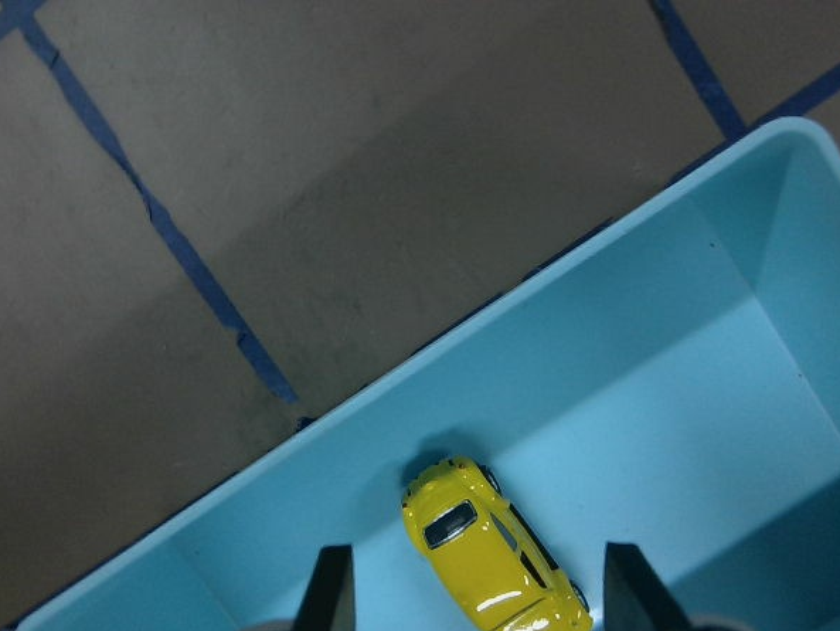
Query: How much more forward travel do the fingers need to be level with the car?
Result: That'd be 12.3 cm.
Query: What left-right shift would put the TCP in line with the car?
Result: About 1.0 cm right, I think.
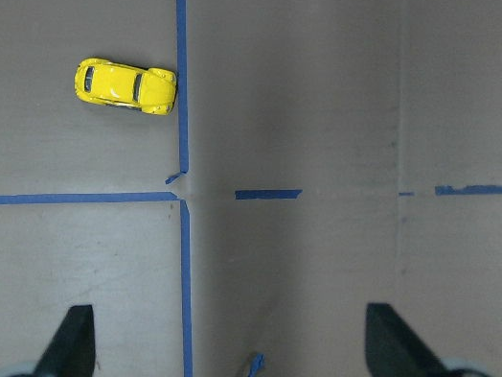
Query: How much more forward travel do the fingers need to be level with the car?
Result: That'd be 30.3 cm.
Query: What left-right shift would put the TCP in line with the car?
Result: About 10.7 cm left, I think.
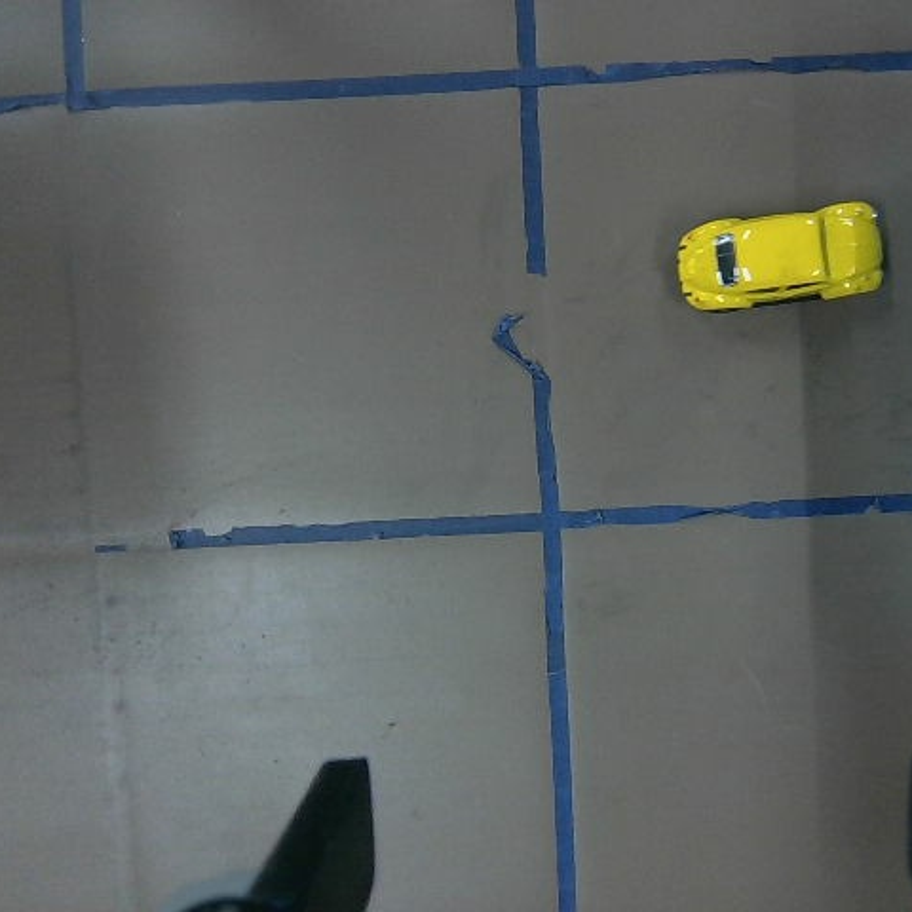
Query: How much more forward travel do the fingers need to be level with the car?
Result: That'd be 31.0 cm.
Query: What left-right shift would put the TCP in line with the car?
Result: About 7.4 cm right, I think.
